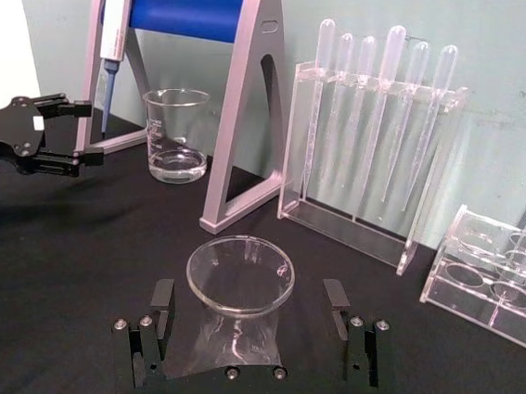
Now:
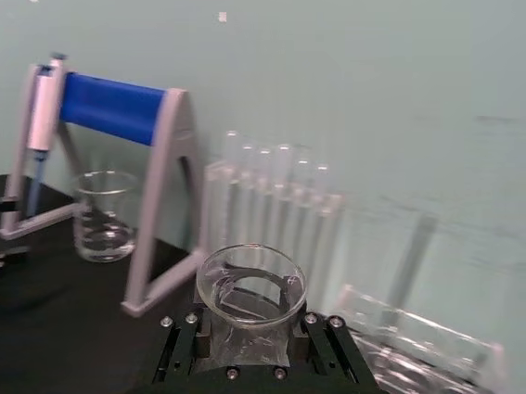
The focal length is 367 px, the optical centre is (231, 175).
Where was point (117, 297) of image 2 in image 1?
[193, 214]
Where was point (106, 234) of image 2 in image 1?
[178, 157]
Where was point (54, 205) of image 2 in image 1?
[123, 131]
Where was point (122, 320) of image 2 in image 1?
[199, 235]
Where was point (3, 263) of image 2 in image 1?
[80, 162]
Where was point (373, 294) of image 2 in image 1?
[494, 218]
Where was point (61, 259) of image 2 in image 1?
[134, 178]
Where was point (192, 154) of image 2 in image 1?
[278, 53]
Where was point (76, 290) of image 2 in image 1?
[151, 206]
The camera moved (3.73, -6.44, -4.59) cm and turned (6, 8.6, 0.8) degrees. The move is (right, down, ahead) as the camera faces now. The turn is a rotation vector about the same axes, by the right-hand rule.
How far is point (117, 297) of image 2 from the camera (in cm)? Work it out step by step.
In image 1: (193, 214)
Lens distortion: small
With the camera's turn undone = (193, 214) rotated by (-6, -8.6, -0.8) degrees = (136, 256)
Shift in y = 256 - 297 = -41 px
Pixels from centre = 256 - 175 = 81 px
Depth = (focal length · move down - pixels from centre · move ahead) / shift = (367 · (-6.44) - 81 · (-4.59)) / (-41) = (-2363.48 - (-371.79)) / (-41) = -1991.69 / (-41) = 48.6 cm
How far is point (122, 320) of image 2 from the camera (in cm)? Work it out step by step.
In image 1: (199, 235)
Lens distortion: small
With the camera's turn undone = (199, 235) rotated by (-6, -8.6, -0.8) degrees = (142, 278)
Shift in y = 278 - 320 = -42 px
Pixels from centre = 278 - 175 = 103 px
Depth = (focal length · move down - pixels from centre · move ahead) / shift = (367 · (-6.44) - 103 · (-4.59)) / (-42) = (-2363.48 - (-472.77)) / (-42) = -1890.71 / (-42) = 45.0 cm
